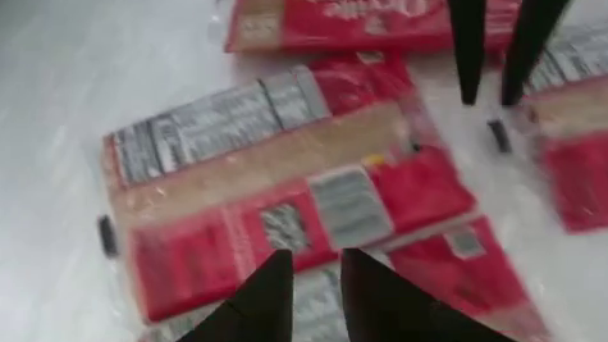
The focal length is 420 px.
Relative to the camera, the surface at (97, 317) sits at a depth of 18.0 cm.
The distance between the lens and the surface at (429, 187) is 19.1 cm.
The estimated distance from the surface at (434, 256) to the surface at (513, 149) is 7.1 cm.
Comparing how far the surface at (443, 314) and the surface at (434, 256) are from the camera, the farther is the surface at (434, 256).
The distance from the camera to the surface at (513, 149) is 20.6 cm.
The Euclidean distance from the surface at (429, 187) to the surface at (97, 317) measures 16.2 cm.
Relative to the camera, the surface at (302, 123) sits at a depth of 20.8 cm.
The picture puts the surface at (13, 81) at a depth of 23.8 cm.
